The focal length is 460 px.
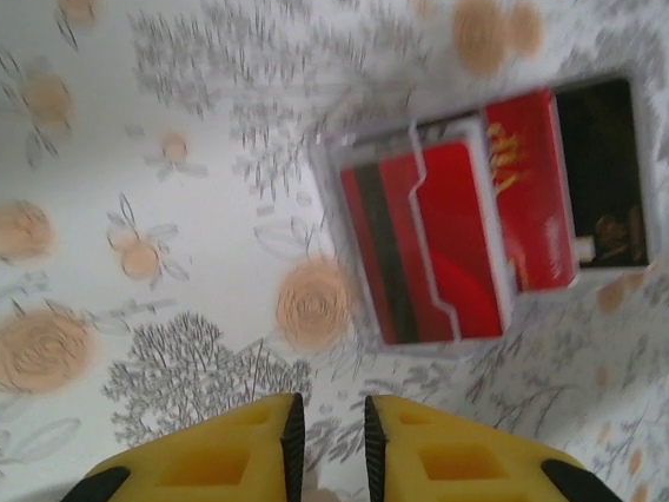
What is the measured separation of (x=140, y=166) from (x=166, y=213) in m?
0.019

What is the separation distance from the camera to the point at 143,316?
16.5 centimetres

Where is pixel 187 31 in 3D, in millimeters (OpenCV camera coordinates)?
(-54, -81, 166)

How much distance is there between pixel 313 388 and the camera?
0.208 metres

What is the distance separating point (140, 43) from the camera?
0.158m

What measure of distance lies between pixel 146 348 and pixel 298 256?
0.232 feet

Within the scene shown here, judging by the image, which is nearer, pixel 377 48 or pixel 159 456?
pixel 159 456

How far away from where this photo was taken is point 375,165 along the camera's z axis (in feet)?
0.620

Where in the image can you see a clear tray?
(370,143)

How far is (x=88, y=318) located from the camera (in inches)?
6.13

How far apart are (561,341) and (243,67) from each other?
272 millimetres

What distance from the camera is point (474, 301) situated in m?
0.193

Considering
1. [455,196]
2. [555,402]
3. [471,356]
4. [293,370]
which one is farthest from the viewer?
[555,402]

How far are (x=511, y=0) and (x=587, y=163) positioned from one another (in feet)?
0.408

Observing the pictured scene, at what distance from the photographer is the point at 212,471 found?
71mm

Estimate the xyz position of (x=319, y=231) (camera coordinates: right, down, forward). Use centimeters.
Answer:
(-0.7, -0.9, 20.4)

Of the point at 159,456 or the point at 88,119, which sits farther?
the point at 88,119

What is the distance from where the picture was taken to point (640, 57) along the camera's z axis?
0.349 m
